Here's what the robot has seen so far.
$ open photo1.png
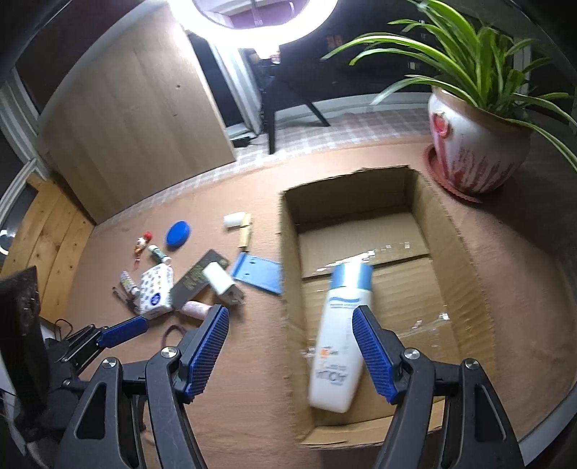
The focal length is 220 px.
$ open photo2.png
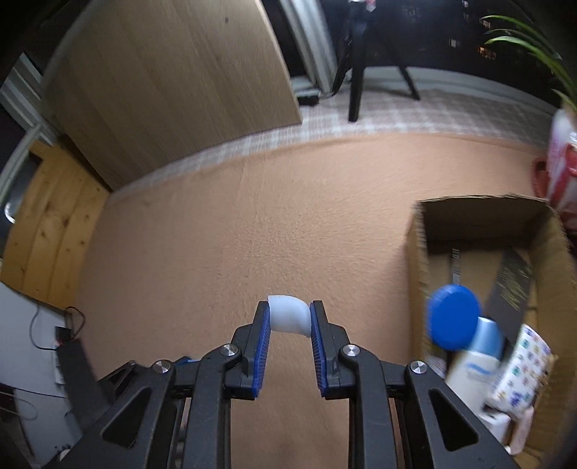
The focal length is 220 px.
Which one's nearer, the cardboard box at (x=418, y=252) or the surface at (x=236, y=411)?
The cardboard box at (x=418, y=252).
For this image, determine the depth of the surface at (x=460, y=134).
221 millimetres.
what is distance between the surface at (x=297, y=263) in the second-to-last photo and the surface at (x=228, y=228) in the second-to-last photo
141 millimetres.
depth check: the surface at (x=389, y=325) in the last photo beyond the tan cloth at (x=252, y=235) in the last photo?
No.
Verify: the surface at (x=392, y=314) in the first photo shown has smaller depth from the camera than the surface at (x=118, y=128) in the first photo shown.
Yes.
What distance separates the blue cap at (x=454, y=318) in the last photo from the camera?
125 millimetres.
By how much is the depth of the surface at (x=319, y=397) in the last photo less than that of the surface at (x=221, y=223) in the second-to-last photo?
176 millimetres.
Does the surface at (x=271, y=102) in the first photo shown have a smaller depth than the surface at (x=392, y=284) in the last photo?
No.
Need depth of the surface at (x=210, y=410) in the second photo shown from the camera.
47 millimetres.
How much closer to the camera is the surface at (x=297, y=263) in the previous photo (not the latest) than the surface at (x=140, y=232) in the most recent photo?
88 millimetres.
